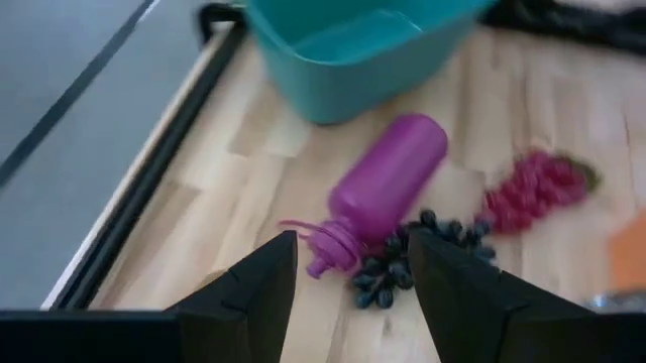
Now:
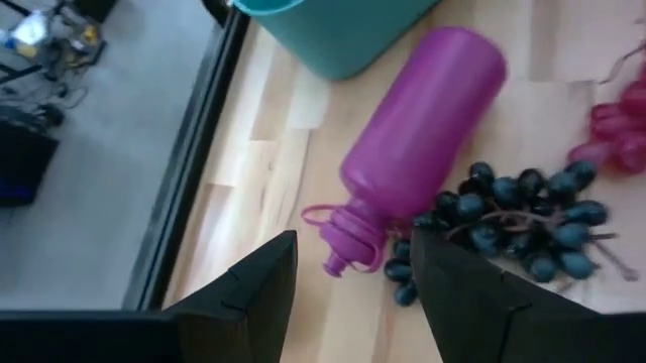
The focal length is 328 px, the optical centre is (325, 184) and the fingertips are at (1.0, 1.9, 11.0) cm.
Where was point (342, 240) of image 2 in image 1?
[333, 246]
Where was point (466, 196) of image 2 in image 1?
[421, 228]
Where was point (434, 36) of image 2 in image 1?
[410, 117]
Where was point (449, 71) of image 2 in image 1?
[419, 142]
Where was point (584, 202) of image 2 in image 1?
[486, 244]
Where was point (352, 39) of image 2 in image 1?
[346, 99]
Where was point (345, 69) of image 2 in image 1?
[333, 118]
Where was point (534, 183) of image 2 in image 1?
[457, 227]
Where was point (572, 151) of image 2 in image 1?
[476, 213]
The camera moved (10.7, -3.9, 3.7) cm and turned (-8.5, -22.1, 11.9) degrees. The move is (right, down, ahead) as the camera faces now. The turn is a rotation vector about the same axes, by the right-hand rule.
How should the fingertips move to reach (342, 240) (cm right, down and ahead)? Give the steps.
In image 1: (333, 246)
Lens distortion: small
Corrected for the turn = (333, 246) rotated by (8.5, 22.1, -11.9) degrees = (475, 183)
Shift in x = 475 - 342 = 133 px
Pixels from centre = 475 - 325 = 150 px
Depth = (focal length * move right - pixels from centre * move ahead) / shift = (328 * 10.7 - 150 * 3.7) / 133 = (3509.6 - 555) / 133 = 2954.6 / 133 = 22.2 cm
Right of the camera = (x - centre x) * depth / focal length = (342 - 325) * 22.2 / 328 = 1.2 cm
Down from the camera = (y - centre y) * depth / focal length = (240 - 184) * 22.2 / 328 = 3.8 cm
Offset = (right, down, depth) - fingertips = (1.2, 3.8, 22.2) - (1.0, 1.9, 11.0) = (0.2, 1.9, 11.2) cm
Would closing now pinch that exact spot? no
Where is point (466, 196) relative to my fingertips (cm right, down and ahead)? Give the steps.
In image 1: (421, 228)
Lens distortion: small
Corrected for the turn = (421, 228) rotated by (8.5, 22.1, -11.9) degrees = (587, 143)
Shift in x = 587 - 466 = 121 px
Pixels from centre = 587 - 325 = 262 px
Depth = (focal length * move right - pixels from centre * move ahead) / shift = (328 * 10.7 - 262 * 3.7) / 121 = (3509.6 - 969.4) / 121 = 2540.2 / 121 = 21.0 cm
Right of the camera = (x - centre x) * depth / focal length = (466 - 325) * 21.0 / 328 = 9.0 cm
Down from the camera = (y - centre y) * depth / focal length = (196 - 184) * 21.0 / 328 = 0.8 cm
Offset = (right, down, depth) - fingertips = (9.0, 0.8, 21.0) - (1.0, 1.9, 11.0) = (8.0, -1.1, 10.0) cm
Would closing now pinch that exact spot? no
